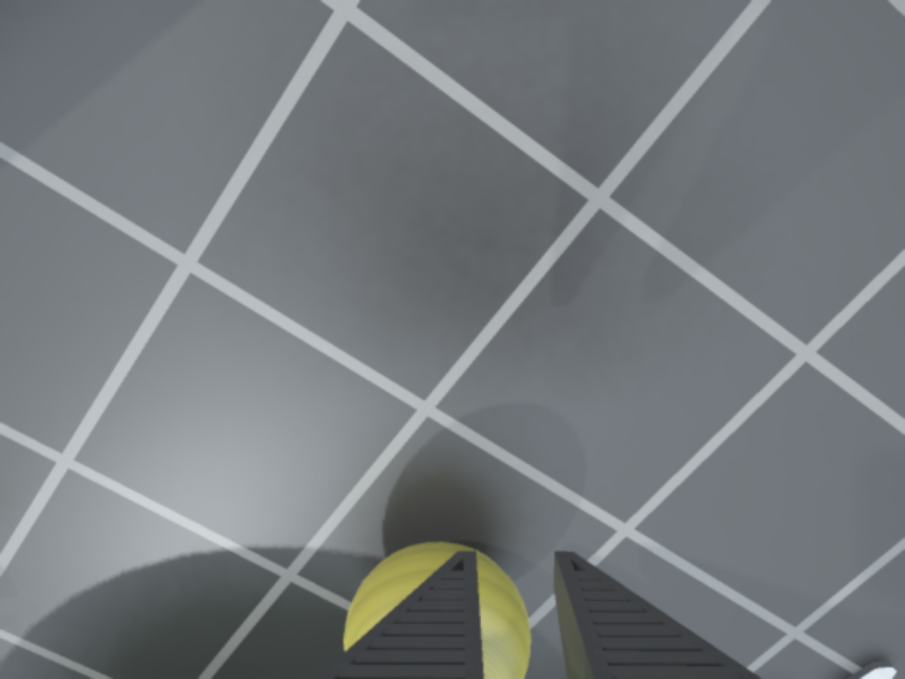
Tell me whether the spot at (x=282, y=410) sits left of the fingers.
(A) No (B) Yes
(B)

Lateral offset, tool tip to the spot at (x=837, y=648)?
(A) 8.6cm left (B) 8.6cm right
(B)

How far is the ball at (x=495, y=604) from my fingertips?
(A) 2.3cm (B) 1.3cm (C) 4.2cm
(A)

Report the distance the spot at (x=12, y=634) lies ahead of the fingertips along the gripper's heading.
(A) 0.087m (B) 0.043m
(B)

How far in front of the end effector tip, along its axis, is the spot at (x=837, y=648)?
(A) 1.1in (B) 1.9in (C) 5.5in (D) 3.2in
(B)

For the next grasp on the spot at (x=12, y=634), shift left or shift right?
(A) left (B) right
(A)

